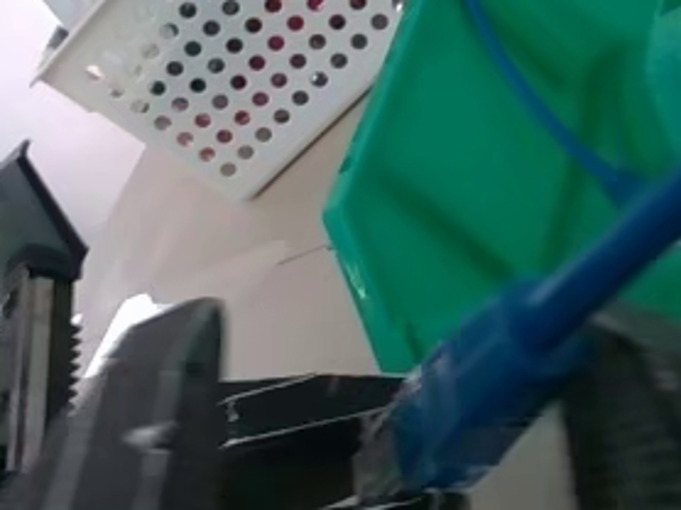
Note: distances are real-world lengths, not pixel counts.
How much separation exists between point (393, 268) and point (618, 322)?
174 mm

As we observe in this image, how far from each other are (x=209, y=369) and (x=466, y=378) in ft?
0.076

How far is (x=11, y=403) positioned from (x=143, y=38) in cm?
34.5

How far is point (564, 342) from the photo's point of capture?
0.271ft

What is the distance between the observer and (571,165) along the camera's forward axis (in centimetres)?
29.4

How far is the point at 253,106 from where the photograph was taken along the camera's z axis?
0.502 meters

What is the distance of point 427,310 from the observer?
0.845 feet

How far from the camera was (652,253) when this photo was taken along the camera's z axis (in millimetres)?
77

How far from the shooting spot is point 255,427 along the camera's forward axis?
6.59 inches

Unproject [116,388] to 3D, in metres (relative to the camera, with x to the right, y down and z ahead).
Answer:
(-0.018, 0.011, 0.078)

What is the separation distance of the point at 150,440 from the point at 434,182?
208 millimetres

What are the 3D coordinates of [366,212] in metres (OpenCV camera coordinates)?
(0.007, -0.011, 0.258)

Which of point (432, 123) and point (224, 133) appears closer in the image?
point (432, 123)

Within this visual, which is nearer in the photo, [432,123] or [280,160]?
[432,123]

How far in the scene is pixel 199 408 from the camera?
0.080 meters

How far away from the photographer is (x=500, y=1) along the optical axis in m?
0.307

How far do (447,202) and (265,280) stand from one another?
0.633 ft

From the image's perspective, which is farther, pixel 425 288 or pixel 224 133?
pixel 224 133

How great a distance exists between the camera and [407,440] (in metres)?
0.098

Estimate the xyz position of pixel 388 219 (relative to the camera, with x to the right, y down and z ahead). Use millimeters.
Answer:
(13, -10, 261)

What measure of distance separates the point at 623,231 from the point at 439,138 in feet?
0.664
